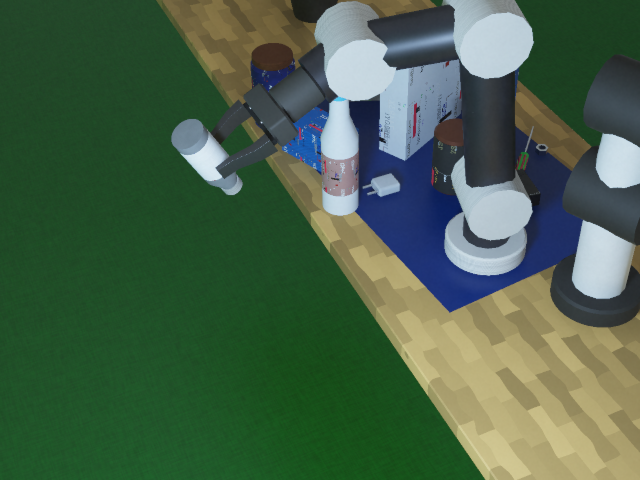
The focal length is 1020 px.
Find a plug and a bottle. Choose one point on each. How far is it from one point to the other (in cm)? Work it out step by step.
Plug: at (384, 185), depth ≈ 170.4 cm
Bottle: at (340, 160), depth ≈ 160.2 cm
Offset across the image ≈ 8.3 cm
Depth offset = 170.4 − 160.2 = 10.2 cm
Straight-line distance = √(offset across the image² + depth offset²) = √(8.3² + 10.2²) = 13.2 cm
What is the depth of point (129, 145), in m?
2.884
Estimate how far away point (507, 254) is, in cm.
154.7
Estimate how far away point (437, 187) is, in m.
1.709
